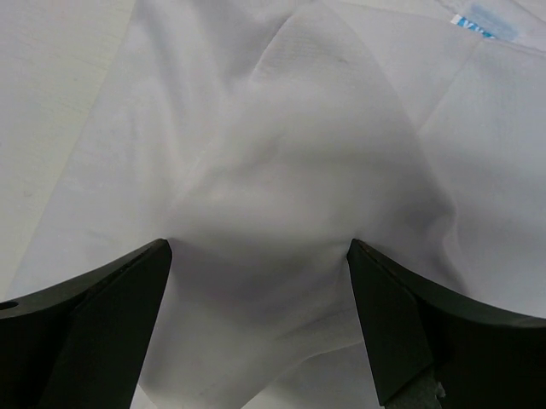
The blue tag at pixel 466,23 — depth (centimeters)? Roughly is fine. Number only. 13
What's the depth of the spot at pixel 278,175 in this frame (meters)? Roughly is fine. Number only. 0.15
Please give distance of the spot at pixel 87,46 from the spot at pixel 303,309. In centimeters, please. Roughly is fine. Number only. 17
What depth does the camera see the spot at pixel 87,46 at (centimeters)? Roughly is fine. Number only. 17
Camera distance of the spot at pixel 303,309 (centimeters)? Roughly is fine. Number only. 16
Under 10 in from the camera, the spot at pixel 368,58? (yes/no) yes
